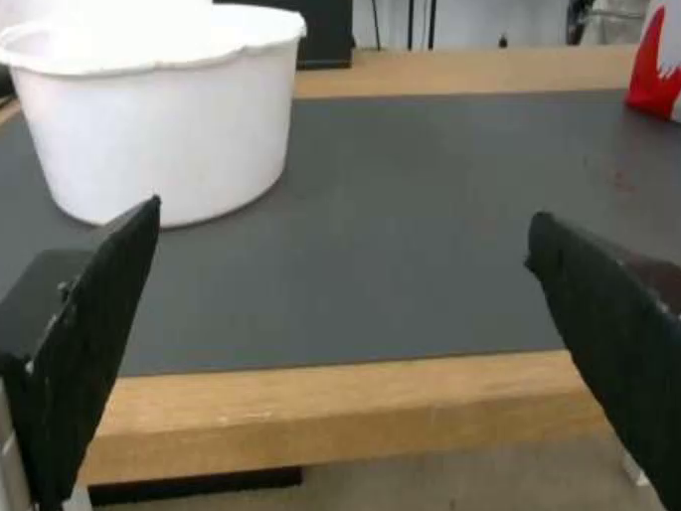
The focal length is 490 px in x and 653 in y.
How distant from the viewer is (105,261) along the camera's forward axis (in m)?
0.10

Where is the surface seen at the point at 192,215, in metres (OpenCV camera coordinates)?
(-0.103, -0.021, 0.331)

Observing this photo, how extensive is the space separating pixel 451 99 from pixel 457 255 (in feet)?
0.98

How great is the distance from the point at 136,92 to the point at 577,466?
4.294ft

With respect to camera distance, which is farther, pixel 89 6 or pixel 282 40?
pixel 89 6

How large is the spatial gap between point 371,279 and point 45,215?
0.24 meters

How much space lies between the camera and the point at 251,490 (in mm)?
1180

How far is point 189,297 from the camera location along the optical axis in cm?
27.1

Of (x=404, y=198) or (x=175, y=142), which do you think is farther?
(x=404, y=198)

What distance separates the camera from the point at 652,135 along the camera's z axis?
490 millimetres

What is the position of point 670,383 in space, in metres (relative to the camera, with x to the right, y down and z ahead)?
(0.056, 0.016, 0.086)

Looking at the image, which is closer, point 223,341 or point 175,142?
point 223,341

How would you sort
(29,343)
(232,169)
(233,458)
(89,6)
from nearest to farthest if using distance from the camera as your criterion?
(29,343) → (233,458) → (232,169) → (89,6)

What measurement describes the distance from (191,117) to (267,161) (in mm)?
75

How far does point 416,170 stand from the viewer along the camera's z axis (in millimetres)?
416

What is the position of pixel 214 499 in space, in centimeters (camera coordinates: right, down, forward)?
(-30.5, 43.9, 116.0)

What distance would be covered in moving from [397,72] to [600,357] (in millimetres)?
618

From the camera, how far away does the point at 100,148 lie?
0.970 ft

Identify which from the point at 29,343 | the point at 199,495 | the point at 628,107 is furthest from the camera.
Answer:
the point at 199,495

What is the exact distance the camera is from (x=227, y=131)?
0.32 meters

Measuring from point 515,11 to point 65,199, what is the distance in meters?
3.30

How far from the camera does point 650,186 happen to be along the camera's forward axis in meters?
0.40

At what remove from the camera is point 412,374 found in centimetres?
23.7
